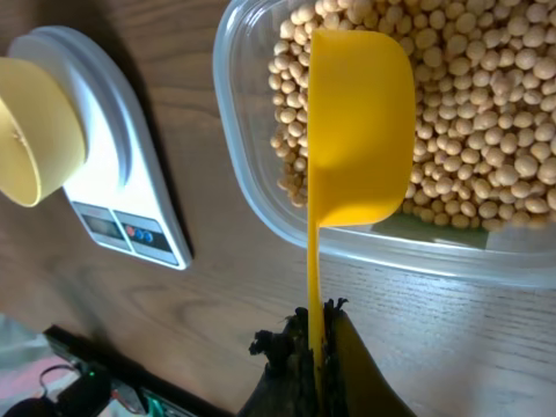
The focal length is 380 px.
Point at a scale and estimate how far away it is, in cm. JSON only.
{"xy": [116, 187], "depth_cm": 32.0}
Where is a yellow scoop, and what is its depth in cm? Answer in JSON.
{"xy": [360, 86], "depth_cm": 10.3}
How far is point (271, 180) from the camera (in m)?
0.19
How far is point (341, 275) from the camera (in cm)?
27.9
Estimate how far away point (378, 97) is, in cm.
10.4
